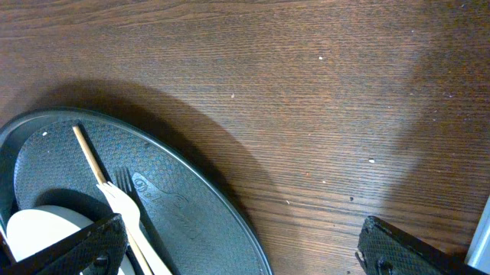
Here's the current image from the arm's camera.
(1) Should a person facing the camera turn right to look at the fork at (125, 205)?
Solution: yes
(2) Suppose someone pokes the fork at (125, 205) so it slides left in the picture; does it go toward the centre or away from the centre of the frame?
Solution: away from the centre
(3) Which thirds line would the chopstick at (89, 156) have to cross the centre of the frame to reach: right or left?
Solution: right
